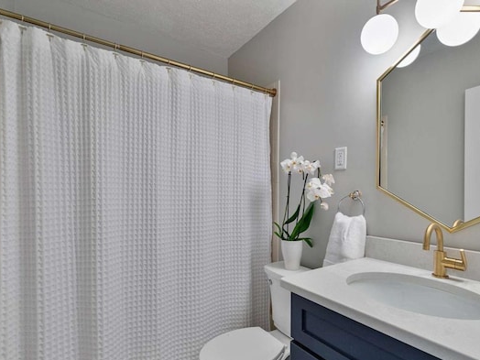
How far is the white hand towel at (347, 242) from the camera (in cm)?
124.8
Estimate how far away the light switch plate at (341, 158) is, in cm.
139.5
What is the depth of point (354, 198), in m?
1.307
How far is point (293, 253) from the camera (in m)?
1.465
